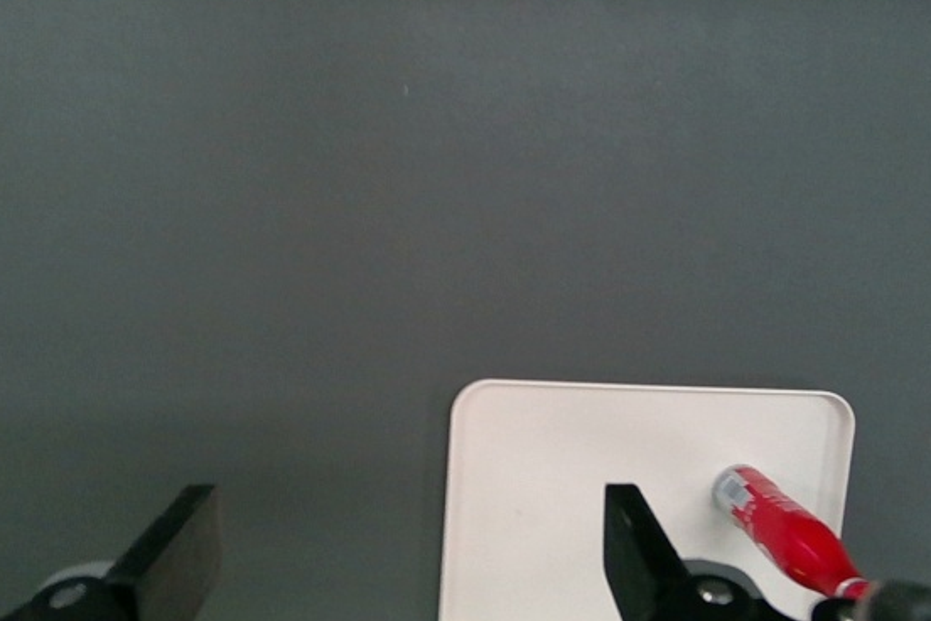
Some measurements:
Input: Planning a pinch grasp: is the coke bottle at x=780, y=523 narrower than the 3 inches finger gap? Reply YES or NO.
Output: YES
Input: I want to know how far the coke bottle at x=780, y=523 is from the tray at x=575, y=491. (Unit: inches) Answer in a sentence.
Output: The actual distance between the coke bottle at x=780, y=523 and the tray at x=575, y=491 is close to 6.7 inches.
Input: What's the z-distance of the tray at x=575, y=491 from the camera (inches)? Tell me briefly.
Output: The tray at x=575, y=491 is at a depth of 23.6 inches.
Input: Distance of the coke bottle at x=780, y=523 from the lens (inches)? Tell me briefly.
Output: The depth of the coke bottle at x=780, y=523 is 20.0 inches.
